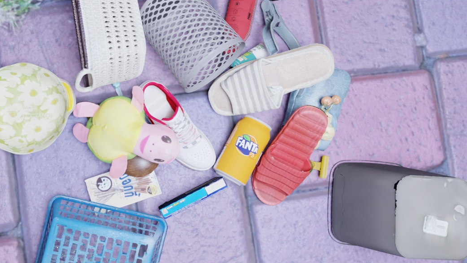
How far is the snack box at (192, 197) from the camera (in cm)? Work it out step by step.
Edges: (161, 213), (224, 180)
Physical span parallel to the image plane ≈ 15.3 cm
Apparent span = √((224 − 161)² + (213 − 180)²) = 71 px
Focal length ≈ 410 px
Depth = focal length × physical span / apparent span = 410 × 15.3 / 71 = 88.4 cm
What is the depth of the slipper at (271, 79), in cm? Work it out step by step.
Edges: (209, 100), (334, 64)
Physical span parallel to the image plane ≈ 27.4 cm
Apparent span = √((334 − 209)² + (100 − 64)²) = 130 px
Depth = focal length × physical span / apparent span = 410 × 27.4 / 130 = 86.4 cm
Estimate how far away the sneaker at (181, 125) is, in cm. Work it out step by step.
Edges: (145, 81), (206, 170)
Physical span parallel to the image plane ≈ 23.0 cm
Apparent span = √((206 − 145)² + (170 − 81)²) = 108 px
Depth = focal length × physical span / apparent span = 410 × 23.0 / 108 = 87.3 cm
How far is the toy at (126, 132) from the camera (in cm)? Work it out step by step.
Edges: (74, 108), (177, 154)
Physical span parallel to the image plane ≈ 23.0 cm
Apparent span = √((177 − 74)² + (154 − 108)²) = 113 px
Depth = focal length × physical span / apparent span = 410 × 23.0 / 113 = 83.5 cm
